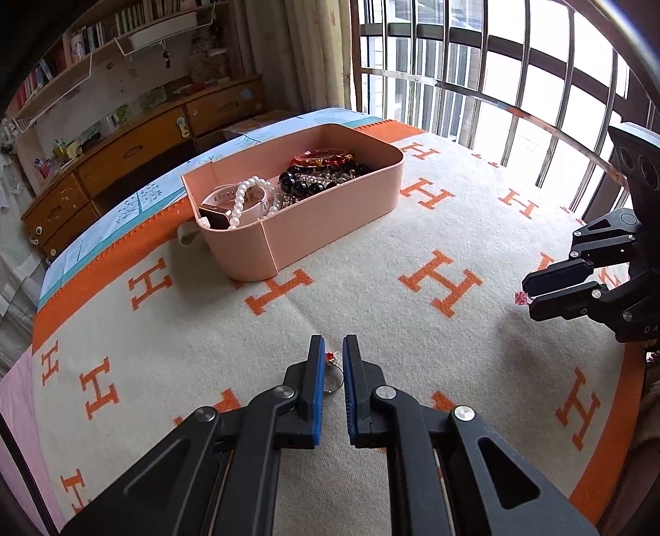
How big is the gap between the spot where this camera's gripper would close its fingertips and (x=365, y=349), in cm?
2.4

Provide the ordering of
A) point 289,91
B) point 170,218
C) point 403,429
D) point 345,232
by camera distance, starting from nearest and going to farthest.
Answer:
point 403,429
point 345,232
point 170,218
point 289,91

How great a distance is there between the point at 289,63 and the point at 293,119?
0.552 metres

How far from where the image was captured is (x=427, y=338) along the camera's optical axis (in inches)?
5.57

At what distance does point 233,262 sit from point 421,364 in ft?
0.439

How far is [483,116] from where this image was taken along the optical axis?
1.683 ft

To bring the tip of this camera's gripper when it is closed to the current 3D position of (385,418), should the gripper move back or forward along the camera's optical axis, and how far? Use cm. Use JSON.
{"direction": "back", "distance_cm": 6.0}

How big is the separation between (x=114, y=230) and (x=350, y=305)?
33.1 centimetres

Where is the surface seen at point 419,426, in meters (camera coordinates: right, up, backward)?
(0.027, -0.043, -0.062)

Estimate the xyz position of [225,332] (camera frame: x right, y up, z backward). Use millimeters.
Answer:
(-67, -34, -153)

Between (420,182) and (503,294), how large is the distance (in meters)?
0.148

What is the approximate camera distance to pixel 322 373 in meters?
0.096

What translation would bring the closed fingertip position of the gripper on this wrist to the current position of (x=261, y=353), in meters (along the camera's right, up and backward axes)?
(-0.040, -0.010, -0.013)

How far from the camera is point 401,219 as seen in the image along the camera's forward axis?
0.207m

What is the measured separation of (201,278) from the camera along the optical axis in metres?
0.183

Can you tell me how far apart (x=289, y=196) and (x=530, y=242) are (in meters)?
0.231

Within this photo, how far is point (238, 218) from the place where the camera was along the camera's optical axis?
19.1 cm

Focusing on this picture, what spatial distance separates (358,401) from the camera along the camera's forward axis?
0.248 ft

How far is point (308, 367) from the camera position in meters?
0.095

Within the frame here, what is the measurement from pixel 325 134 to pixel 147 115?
95.9cm

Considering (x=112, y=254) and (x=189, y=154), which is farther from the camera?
(x=189, y=154)

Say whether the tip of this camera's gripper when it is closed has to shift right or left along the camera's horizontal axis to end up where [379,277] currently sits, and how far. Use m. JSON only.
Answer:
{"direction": "right", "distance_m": 0.035}

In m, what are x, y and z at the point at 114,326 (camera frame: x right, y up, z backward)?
(-0.184, -0.041, -0.158)

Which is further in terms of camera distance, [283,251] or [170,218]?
[170,218]

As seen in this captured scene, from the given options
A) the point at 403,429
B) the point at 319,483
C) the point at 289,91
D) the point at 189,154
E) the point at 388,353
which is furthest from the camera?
the point at 189,154

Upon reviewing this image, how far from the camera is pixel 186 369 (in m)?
0.137

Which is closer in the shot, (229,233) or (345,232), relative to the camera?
(229,233)
